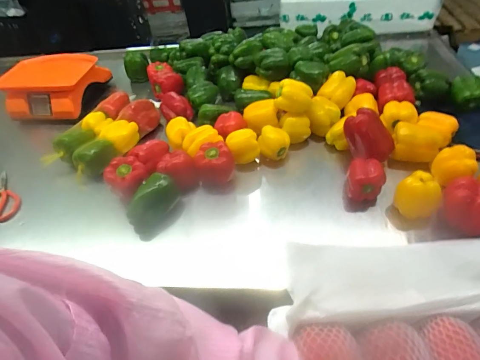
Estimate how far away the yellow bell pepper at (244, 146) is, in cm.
83.6
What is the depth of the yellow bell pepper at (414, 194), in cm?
67.7
